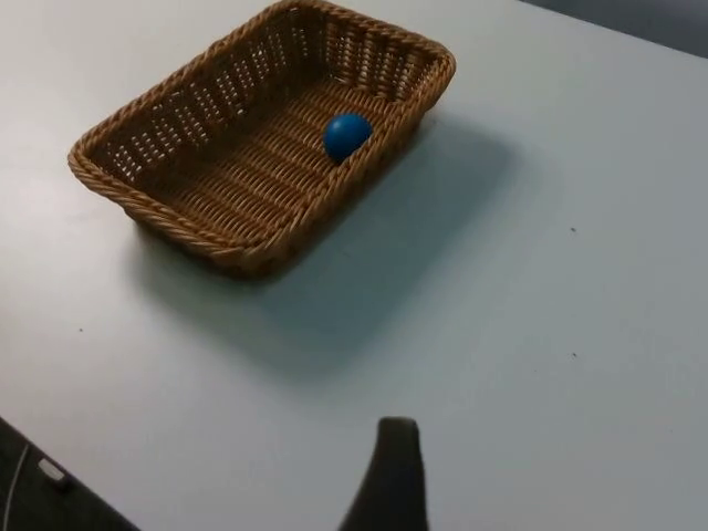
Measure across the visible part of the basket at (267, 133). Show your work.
True span ≈ 18.6 cm
Edge pixels: (203, 53), (349, 201)
Span in the image = √((349 − 203)² + (201 − 53)²) = 208 px
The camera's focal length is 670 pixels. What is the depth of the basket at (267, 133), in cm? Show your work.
Distance = focal length × true span ÷ span in the image = 670 × 18.6 ÷ 208 = 59.9 cm
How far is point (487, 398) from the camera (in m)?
0.445
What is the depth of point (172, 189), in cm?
56.7
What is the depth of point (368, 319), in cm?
48.9
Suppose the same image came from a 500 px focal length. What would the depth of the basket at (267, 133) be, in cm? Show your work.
Distance = focal length × true span ÷ span in the image = 500 × 18.6 ÷ 208 = 44.7 cm
